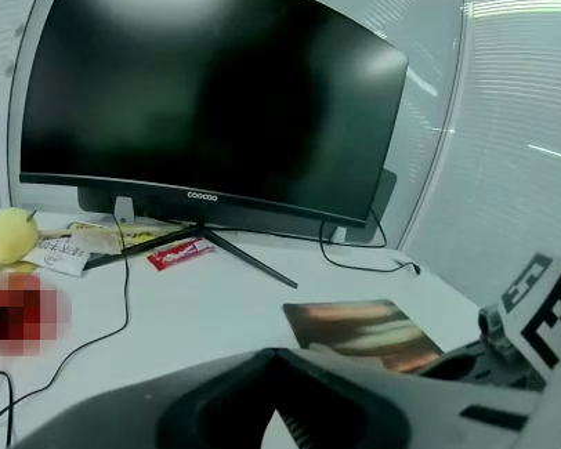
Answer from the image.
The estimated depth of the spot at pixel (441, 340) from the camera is 28 cm.
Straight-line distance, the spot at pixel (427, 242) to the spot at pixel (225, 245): 74 cm.
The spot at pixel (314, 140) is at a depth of 32 cm.
